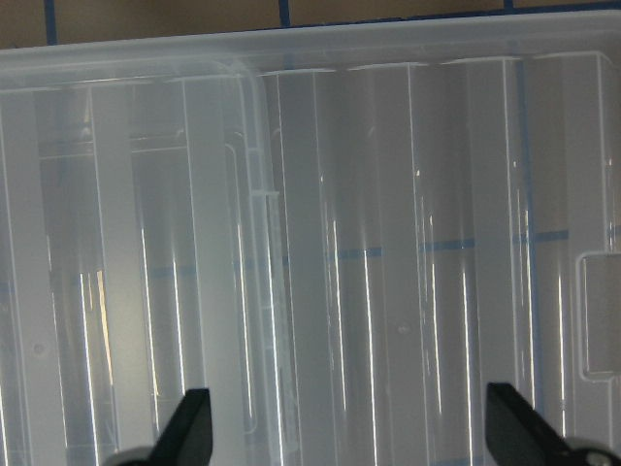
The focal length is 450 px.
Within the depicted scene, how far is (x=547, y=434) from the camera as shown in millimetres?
113

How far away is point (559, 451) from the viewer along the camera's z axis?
0.356ft

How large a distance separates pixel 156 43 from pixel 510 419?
290 mm

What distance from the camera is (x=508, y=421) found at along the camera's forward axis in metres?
0.128

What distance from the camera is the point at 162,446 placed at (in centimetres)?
11.2

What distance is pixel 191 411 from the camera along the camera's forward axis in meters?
0.128

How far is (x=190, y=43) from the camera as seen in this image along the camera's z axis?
11.67 inches

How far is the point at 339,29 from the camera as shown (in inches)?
12.28

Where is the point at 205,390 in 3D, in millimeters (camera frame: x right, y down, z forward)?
(-34, 50, 142)

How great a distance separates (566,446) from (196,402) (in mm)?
100

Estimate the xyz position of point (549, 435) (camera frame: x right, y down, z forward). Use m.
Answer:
(0.060, 0.051, 0.113)

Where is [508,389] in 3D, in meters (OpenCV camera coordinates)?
(0.060, 0.048, 0.138)

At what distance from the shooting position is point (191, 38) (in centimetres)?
29.4

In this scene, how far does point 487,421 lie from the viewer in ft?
0.478
